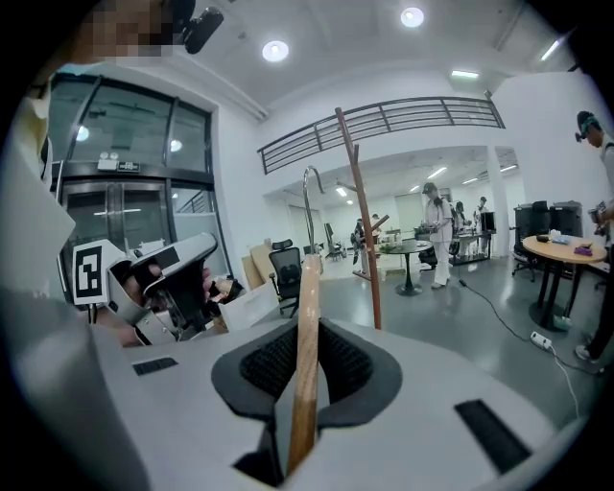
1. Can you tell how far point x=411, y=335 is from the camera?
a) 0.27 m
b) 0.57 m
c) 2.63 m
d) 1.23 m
d
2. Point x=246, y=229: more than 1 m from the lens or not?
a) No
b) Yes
b
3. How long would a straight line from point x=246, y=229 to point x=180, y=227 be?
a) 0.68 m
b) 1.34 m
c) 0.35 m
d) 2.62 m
b
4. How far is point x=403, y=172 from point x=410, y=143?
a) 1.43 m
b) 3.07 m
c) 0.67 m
a
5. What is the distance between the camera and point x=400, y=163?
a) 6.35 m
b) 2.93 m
b
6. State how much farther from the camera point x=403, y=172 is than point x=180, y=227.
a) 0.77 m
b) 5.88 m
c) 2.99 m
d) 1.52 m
d
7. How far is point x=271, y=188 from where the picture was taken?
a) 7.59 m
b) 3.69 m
b
